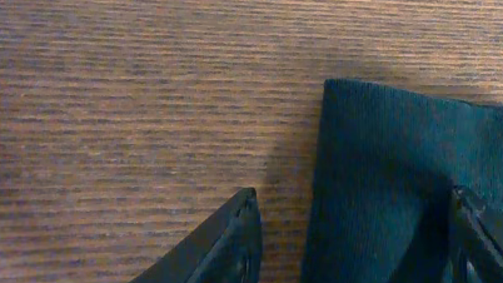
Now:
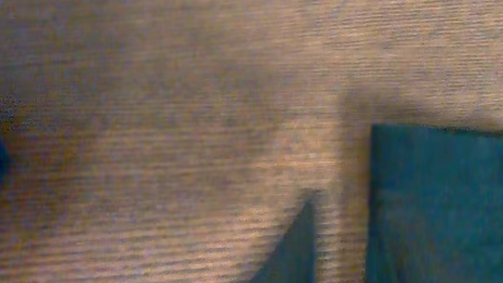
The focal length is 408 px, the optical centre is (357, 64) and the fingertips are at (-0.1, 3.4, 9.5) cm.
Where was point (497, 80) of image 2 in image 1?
[483, 44]
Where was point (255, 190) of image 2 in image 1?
[162, 160]
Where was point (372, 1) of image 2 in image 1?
out of view
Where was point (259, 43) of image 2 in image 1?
out of view
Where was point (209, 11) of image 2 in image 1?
out of view
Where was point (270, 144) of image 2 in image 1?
[188, 100]
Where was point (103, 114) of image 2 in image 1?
out of view
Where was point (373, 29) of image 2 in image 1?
out of view
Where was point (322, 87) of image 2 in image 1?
[264, 32]
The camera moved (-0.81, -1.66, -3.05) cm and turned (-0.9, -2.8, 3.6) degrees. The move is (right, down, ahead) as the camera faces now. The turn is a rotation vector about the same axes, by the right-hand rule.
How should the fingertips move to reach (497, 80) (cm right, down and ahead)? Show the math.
Match in image 1: (483, 44)
Lens distortion: small
Corrected for the turn = (483, 44) rotated by (0.9, 2.8, -3.6) degrees = (504, 29)
Shift in y = 29 − 80 = -51 px
Pixels from centre = 29 − 64 = -35 px
Depth = (focal length × move down − pixels from centre × move ahead) ÷ shift = (408 × (-1.66) − (-35) × (-3.05)) ÷ (-51) = (-677.28 − 106.75) ÷ (-51) = -784.03 ÷ (-51) = 15.4 cm
Right of the camera = (x − centre x) × depth ÷ focal length = (497 − 357) × 15.4 ÷ 408 = 5.3 cm
Down from the camera = (y − centre y) × depth ÷ focal length = (80 − 64) × 15.4 ÷ 408 = 0.6 cm
From the fingertips = (right, down, depth) − fingertips = (5.3, 0.6, 15.4) − (-0.1, 3.4, 9.5) = (5.4, -2.8, 5.9) cm
Would the fingertips close on that exact spot? no
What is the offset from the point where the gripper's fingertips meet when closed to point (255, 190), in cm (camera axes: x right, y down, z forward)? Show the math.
Match in image 1: (162, 160)
Lens distortion: small
Corrected for the turn = (162, 160) rotated by (0.9, 2.8, -3.6) degrees = (193, 162)
Shift in x = 193 − 255 = -62 px
Pixels from centre = 193 − 357 = -164 px
Depth = (focal length × move right − pixels from centre × move ahead) ÷ shift = (408 × (-0.81) − (-164) × (-3.05)) ÷ (-62) = (-330.48 − 500.2) ÷ (-62) = -830.68 ÷ (-62) = 13.4 cm
Right of the camera = (x − centre x) × depth ÷ focal length = (255 − 357) × 13.4 ÷ 408 = -3.4 cm
Down from the camera = (y − centre y) × depth ÷ focal length = (190 − 64) × 13.4 ÷ 408 = 4.1 cm
From the fingertips = (right, down, depth) − fingertips = (-3.4, 4.1, 13.4) − (-0.1, 3.4, 9.5) = (-3.3, 0.7, 3.9) cm
Would the fingertips close on that exact spot? no
